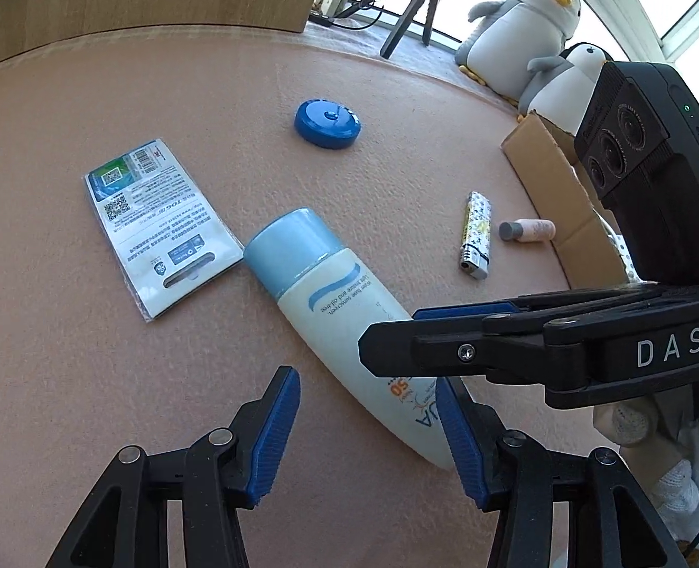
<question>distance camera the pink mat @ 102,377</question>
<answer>10.8 cm.</answer>
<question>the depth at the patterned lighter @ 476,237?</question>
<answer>21.8 cm.</answer>
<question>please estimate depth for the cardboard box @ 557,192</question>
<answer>26.9 cm.</answer>
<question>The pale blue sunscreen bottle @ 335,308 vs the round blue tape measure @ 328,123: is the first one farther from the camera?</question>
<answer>No.</answer>
